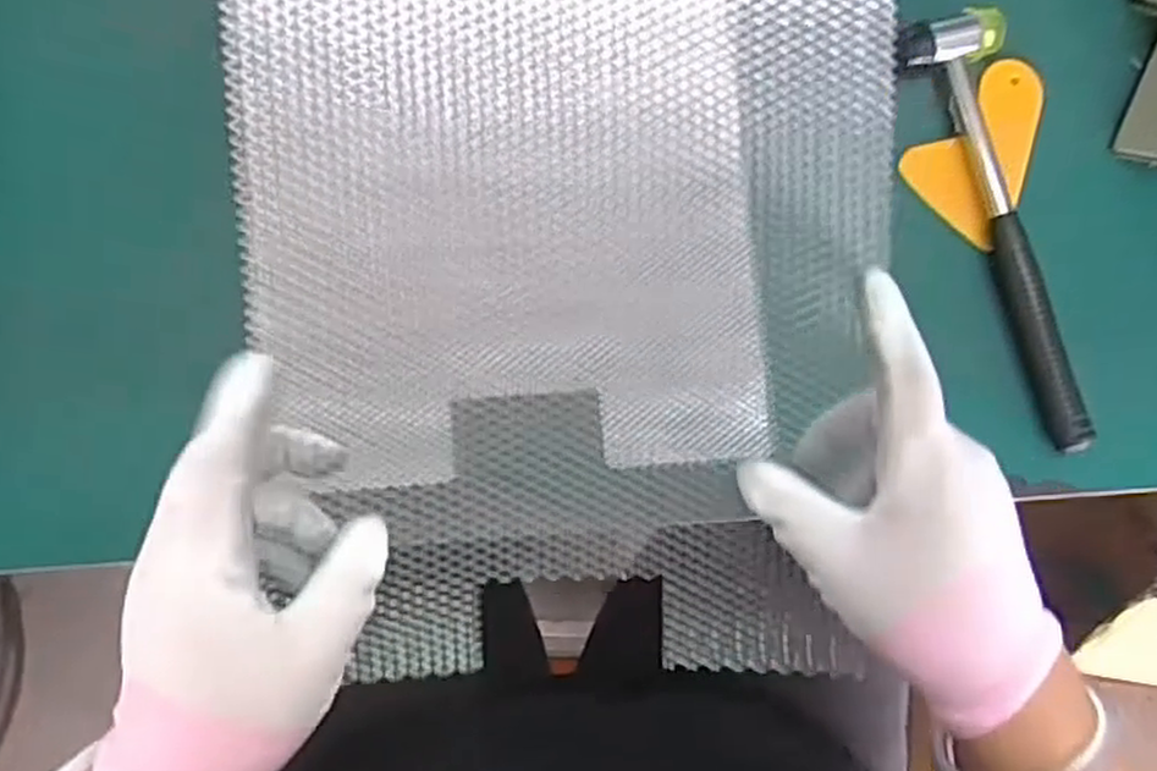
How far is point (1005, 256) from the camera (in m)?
0.48
